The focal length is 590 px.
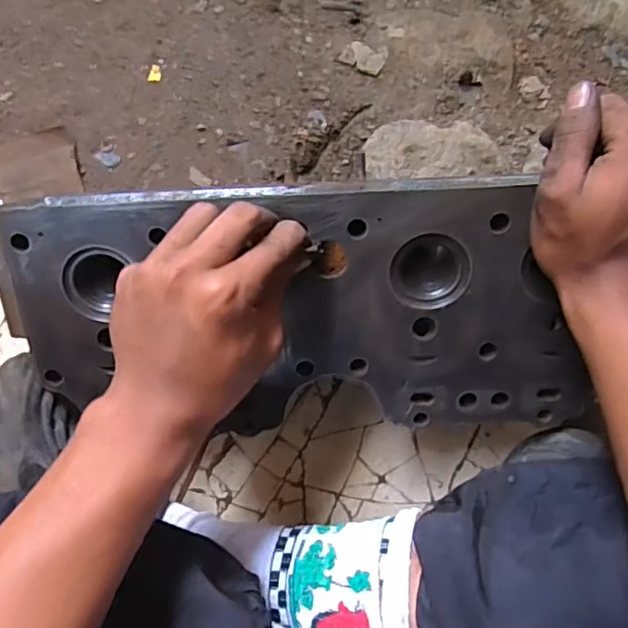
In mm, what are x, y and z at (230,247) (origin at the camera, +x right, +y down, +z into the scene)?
(-43, -34, 302)

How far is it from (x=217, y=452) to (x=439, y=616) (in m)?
0.232

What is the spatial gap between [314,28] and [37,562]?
488mm

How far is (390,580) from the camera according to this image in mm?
366

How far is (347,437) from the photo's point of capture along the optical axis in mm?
501

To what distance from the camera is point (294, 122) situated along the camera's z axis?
21.15 inches

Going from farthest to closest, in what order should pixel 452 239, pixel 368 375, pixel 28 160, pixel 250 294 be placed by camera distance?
pixel 28 160, pixel 368 375, pixel 452 239, pixel 250 294

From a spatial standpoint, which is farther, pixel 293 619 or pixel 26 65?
pixel 26 65

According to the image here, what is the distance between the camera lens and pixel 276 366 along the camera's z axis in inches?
15.85

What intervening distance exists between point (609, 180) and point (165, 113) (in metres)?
0.393

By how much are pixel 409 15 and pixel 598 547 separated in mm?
466

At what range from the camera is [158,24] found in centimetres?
55.2

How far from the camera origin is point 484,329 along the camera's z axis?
38.8cm

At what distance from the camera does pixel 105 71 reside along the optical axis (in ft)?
1.797

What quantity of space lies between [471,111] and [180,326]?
36.1 cm

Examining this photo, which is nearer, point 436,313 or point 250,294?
point 250,294

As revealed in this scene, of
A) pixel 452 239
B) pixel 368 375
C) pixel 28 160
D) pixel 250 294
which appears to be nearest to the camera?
pixel 250 294

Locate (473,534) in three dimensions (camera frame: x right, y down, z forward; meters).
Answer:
(0.096, 0.133, 0.355)

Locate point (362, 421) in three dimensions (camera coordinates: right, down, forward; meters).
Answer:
(0.041, 0.092, 0.503)

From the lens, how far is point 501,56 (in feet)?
1.750

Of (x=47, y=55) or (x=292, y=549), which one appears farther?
(x=47, y=55)

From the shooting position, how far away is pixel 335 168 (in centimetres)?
53.0

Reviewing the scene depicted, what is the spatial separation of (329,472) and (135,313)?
0.255 meters
